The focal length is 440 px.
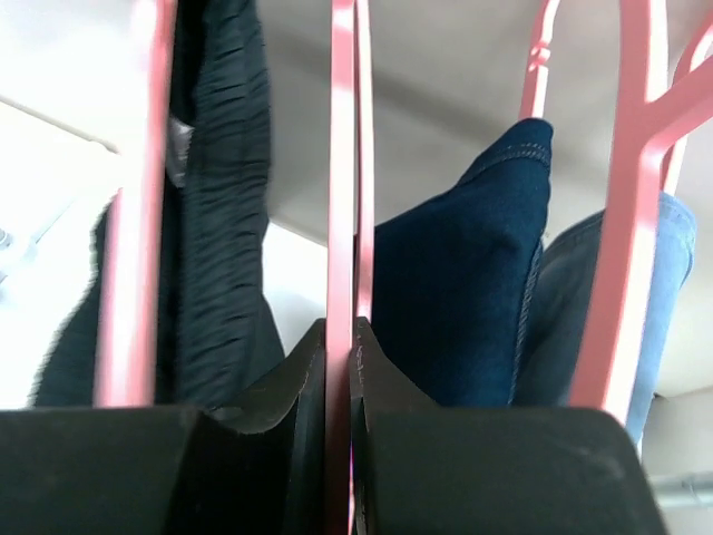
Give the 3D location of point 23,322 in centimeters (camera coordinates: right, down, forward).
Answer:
(-39.5, 6.1, 51.3)

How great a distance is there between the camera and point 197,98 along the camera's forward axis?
173 millimetres

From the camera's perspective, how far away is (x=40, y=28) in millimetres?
519

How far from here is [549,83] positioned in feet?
1.102

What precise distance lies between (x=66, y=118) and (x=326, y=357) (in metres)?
0.730

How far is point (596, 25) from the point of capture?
0.296 m

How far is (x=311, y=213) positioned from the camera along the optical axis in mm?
618

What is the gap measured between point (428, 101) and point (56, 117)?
1.911 ft

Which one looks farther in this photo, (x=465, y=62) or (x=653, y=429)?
(x=653, y=429)

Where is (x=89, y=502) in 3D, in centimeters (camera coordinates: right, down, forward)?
(-1.9, 1.6, 3.0)

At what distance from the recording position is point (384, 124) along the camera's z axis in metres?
0.437

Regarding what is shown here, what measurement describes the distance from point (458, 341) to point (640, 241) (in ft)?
0.316

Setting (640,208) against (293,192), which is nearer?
(640,208)

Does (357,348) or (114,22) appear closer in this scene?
(357,348)

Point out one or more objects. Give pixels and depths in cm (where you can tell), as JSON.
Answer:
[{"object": "navy garment", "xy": [468, 279], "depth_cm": 22.1}, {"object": "pink hanger", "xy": [342, 167]}]

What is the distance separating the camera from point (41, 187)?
0.599m

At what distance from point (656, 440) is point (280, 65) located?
674 mm

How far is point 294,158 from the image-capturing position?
1.758 ft
